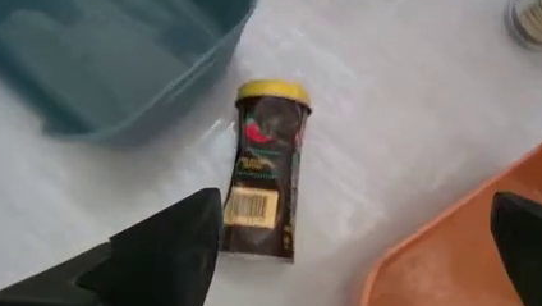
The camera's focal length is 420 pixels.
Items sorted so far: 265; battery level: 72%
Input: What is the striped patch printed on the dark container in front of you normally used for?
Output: Scanning to identify the product
Input: Looking at this photo, what's the depth of the point at (143, 86)? A rough figure will do.
Output: About 29 cm
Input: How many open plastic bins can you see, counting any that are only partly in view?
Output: Two
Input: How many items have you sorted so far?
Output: 265 items
Input: From where the camera is, is the point at (497, 53) the more distant one compared to the yellow-lidded jar at (265, 169)? Write 1 for yes and 0 for no.
Output: 1
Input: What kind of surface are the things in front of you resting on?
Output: They are resting on a whitish, slightly shiny surface.
